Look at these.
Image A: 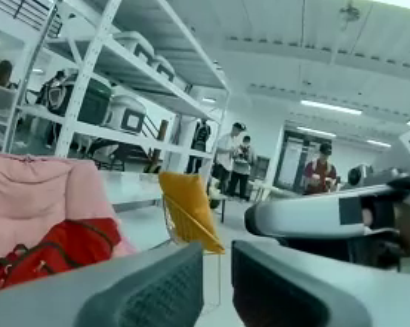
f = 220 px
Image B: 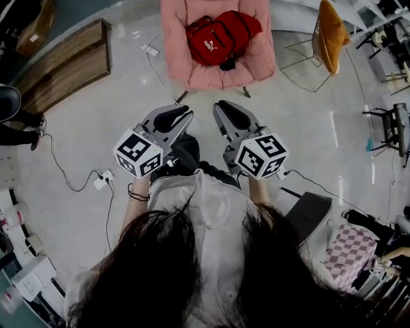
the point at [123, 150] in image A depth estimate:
2.27 meters.
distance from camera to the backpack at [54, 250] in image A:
0.58 meters.
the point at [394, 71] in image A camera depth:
2.33 meters.
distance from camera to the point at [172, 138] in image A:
2.86 meters.
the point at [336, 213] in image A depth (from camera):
0.14 meters.
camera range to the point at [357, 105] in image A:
3.89 meters.
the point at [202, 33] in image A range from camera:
3.16 meters.
